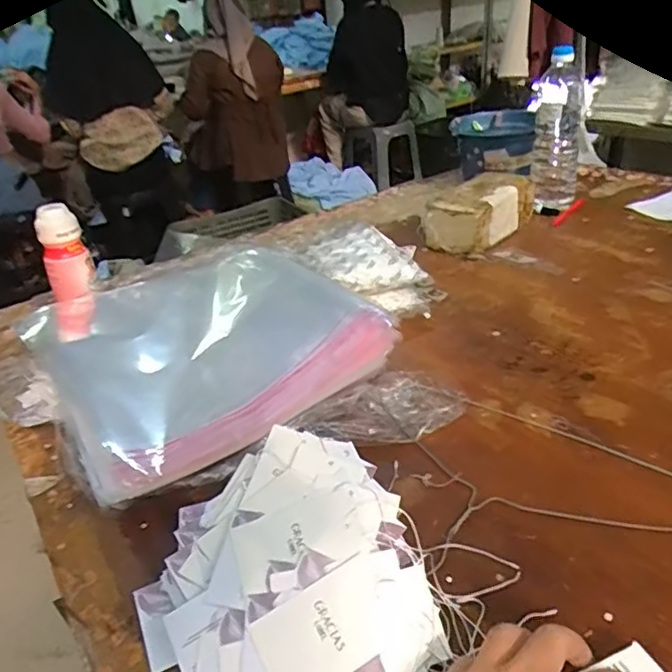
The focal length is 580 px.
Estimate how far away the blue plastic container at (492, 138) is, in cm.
118.2
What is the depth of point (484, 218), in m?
0.94
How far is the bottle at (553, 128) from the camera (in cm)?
99.5
